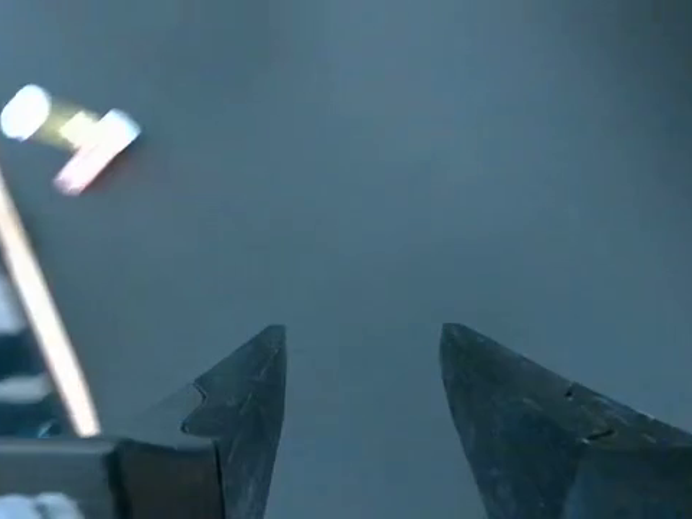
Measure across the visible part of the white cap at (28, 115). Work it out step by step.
Actual size ≈ 2.9 cm
Edge pixels: (12, 99), (39, 126)
Apparent size = √((39 − 12)² + (126 − 99)²) = 38 px
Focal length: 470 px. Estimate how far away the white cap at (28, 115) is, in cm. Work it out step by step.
Distance from the camera = focal length × actual size / apparent size = 470 × 2.9 / 38 = 35.9 cm
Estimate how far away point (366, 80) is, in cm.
32.6
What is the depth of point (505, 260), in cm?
30.1
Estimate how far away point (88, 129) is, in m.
0.381
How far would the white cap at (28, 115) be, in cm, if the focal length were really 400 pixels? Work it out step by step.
Distance from the camera = focal length × actual size / apparent size = 400 × 2.9 / 38 = 30.5 cm
